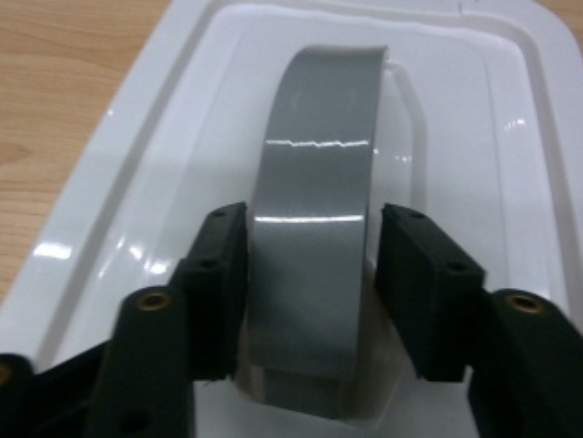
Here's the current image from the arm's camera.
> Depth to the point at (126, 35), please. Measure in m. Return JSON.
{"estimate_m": 0.173}
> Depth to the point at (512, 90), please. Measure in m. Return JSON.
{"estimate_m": 0.162}
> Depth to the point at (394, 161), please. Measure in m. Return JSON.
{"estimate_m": 0.143}
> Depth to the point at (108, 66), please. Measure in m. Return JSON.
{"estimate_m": 0.164}
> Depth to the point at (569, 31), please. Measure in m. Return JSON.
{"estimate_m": 0.179}
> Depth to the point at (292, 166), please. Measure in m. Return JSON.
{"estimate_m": 0.093}
